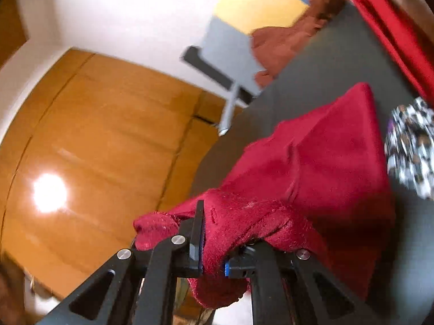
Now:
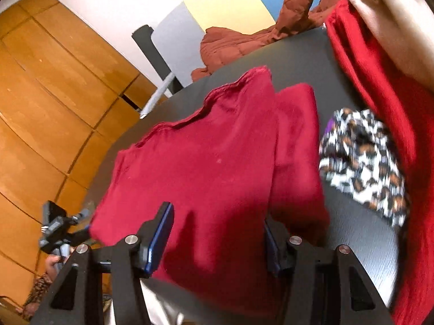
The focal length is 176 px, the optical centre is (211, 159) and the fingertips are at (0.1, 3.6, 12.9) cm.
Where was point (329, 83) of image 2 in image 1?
[381, 71]
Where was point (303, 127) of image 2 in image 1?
[367, 128]
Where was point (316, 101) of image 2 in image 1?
[374, 99]
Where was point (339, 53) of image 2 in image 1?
[379, 36]
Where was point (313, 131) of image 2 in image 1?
[376, 132]
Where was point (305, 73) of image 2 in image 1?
[359, 64]
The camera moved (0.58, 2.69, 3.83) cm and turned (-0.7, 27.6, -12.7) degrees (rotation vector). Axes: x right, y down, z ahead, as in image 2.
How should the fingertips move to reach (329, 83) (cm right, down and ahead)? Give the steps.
In image 1: (381, 71)
Lens distortion: too large to triangulate
Estimated depth ~ 18.3 cm
Right of the camera ~ 16.1 cm
Down from the camera ~ -10.3 cm
From the fingertips = (right, down, depth) - fingertips = (16.1, -10.3, 18.3) - (0.1, 3.6, 12.9) = (16.0, -13.9, 5.4) cm
Between the fingers? no
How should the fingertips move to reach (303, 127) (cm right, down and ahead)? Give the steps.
In image 1: (367, 128)
Lens distortion: too large to triangulate
Estimated depth ~ 12.3 cm
Right of the camera ~ 7.2 cm
Down from the camera ~ -2.5 cm
From the fingertips = (right, down, depth) - fingertips = (7.2, -2.5, 12.3) - (0.1, 3.6, 12.9) = (7.1, -6.1, -0.6) cm
Between the fingers? no
